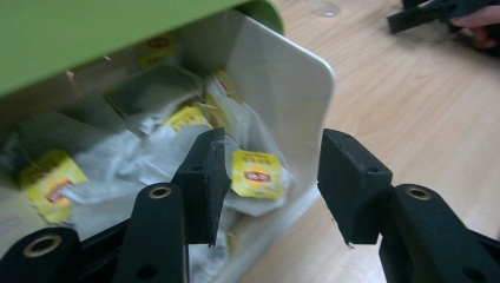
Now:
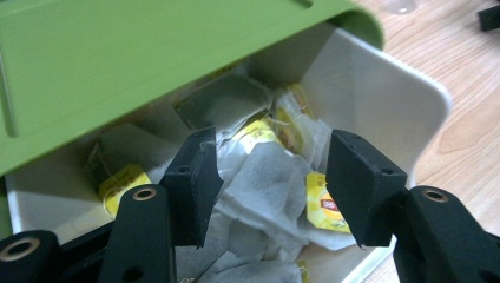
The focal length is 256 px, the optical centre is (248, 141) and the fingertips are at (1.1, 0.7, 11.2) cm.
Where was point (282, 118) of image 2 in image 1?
[211, 103]
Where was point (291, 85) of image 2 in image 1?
[217, 72]
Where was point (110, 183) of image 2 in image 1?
[30, 169]
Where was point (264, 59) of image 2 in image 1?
[193, 50]
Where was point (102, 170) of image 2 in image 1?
[20, 157]
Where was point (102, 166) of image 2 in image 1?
[21, 154]
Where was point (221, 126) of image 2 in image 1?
[150, 112]
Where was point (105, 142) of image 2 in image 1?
[26, 130]
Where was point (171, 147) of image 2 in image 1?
[100, 133]
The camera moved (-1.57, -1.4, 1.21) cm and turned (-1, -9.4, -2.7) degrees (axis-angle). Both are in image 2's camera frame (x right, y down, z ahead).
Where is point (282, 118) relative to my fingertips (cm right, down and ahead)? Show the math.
In image 1: (211, 103)
Lens distortion: small
Without the rotation = (211, 103) rotated by (1, 9.4, 2.7) degrees = (255, 98)
Parallax in x = 255 − 282 = -27 px
Pixels from centre = 255 − 248 = 7 px
Depth = (focal length × move right − pixels from centre × move ahead) / parallax = (256 × (-1.57) − 7 × 1.21) / (-27) = (-401.92 − 8.47) / (-27) = -410.39 / (-27) = 15.2 cm
Right of the camera = (x − centre x) × depth / focal length = (282 − 248) × 15.2 / 256 = 2.0 cm
Down from the camera = (y − centre y) × depth / focal length = (118 − 141) × 15.2 / 256 = -1.4 cm
From the fingertips = (right, down, depth) − fingertips = (2.0, -1.4, 15.2) − (1.1, 0.7, 11.2) = (0.9, -2.1, 4.0) cm
Between the fingers? no
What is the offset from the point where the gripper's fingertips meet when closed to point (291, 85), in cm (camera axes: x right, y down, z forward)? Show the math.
In image 1: (217, 72)
Lens distortion: small
Without the rotation = (217, 72) rotated by (1, 9.4, 2.7) degrees = (262, 67)
Parallax in x = 262 − 291 = -29 px
Pixels from centre = 262 − 248 = 14 px
Depth = (focal length × move right − pixels from centre × move ahead) / parallax = (256 × (-1.57) − 14 × 1.21) / (-29) = (-401.92 − 16.94) / (-29) = -418.86 / (-29) = 14.4 cm
Right of the camera = (x − centre x) × depth / focal length = (291 − 248) × 14.4 / 256 = 2.4 cm
Down from the camera = (y − centre y) × depth / focal length = (85 − 141) × 14.4 / 256 = -3.1 cm
From the fingertips = (right, down, depth) − fingertips = (2.4, -3.1, 14.4) − (1.1, 0.7, 11.2) = (1.3, -3.8, 3.2) cm
Between the fingers? no
